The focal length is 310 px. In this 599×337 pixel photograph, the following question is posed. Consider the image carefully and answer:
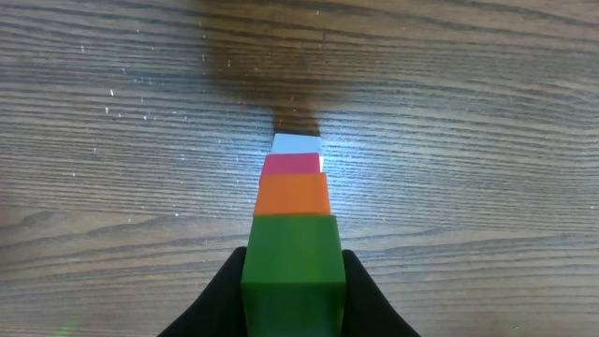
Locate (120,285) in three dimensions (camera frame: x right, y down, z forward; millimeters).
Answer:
(-133, 85, 227)

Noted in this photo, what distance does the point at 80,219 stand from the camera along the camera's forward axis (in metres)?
0.20

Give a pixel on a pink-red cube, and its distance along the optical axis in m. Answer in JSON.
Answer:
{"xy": [292, 164], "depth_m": 0.130}

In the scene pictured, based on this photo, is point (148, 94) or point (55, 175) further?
point (55, 175)

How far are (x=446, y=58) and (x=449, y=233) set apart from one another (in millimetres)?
112

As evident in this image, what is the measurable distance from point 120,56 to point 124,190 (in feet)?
0.26

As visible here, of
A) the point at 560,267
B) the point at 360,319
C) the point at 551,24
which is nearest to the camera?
the point at 360,319

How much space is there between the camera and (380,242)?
20.5 centimetres

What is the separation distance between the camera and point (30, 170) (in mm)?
183

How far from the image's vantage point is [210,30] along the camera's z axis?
0.15m

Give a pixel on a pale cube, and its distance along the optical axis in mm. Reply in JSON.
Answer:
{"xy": [295, 145], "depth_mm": 163}

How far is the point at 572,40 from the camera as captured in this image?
147 mm

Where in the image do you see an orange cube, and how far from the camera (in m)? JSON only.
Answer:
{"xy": [292, 195], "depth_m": 0.104}

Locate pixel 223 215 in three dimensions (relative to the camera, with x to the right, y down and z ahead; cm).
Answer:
(-4.8, 2.8, 19.6)

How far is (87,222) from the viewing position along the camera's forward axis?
20.0 cm

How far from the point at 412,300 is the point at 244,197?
151 mm

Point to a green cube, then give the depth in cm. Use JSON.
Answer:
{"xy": [292, 245], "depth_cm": 8.4}

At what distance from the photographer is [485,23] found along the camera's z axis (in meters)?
0.14

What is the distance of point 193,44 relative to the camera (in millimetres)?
150

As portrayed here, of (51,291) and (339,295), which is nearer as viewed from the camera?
(339,295)

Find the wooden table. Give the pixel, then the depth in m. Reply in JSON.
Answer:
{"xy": [111, 187], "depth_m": 0.187}

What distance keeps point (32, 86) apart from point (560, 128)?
284mm
